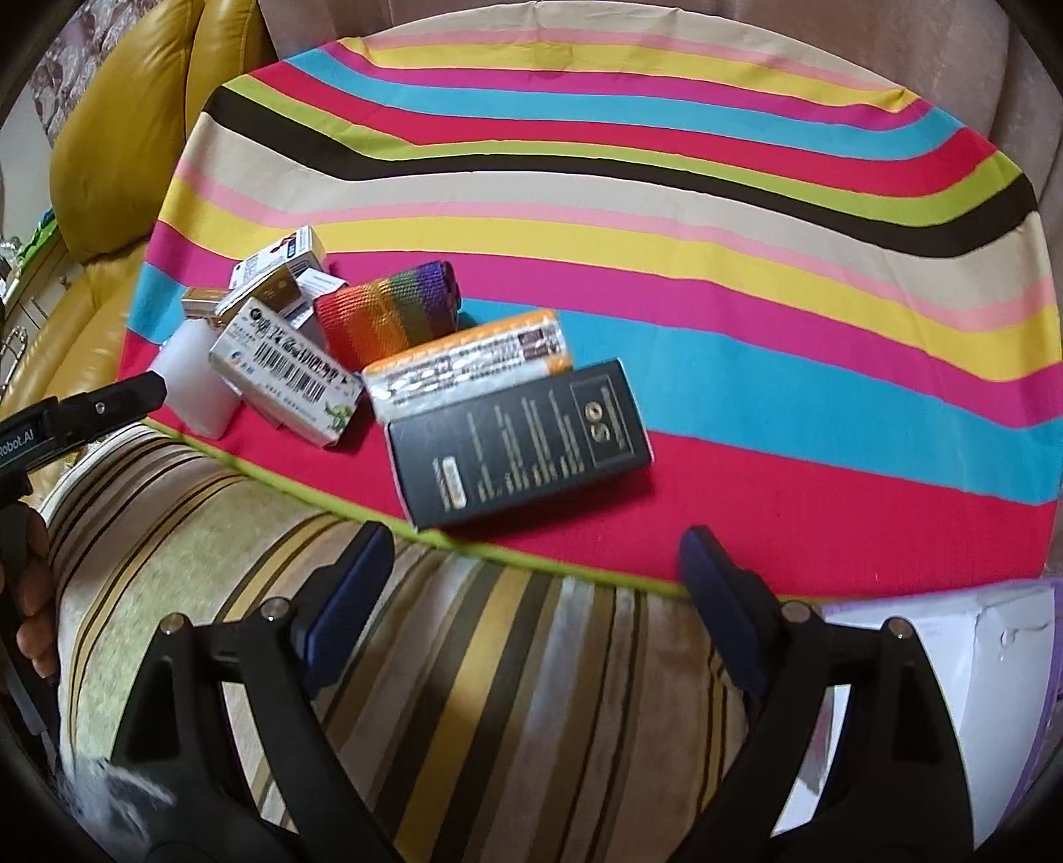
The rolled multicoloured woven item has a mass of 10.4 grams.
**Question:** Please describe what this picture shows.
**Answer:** An open black gripper faces a brightly striped cloth on which several small boxes, a rolled multicoloured woven item and a whitish object are gathered, with a striped cushion in front and a yellow seat behind.

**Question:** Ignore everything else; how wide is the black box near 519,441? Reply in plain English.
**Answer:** From the image, the width of the black box near 519,441 is estimated at 0.036 metres.

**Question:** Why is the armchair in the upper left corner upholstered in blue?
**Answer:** The armchair in the upper left corner is not blue; it is mustard yellow.

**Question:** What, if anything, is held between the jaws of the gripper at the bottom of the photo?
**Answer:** Nothing

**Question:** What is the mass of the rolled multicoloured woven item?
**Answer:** The rolled multicoloured woven item has a mass of 10.4 grams.

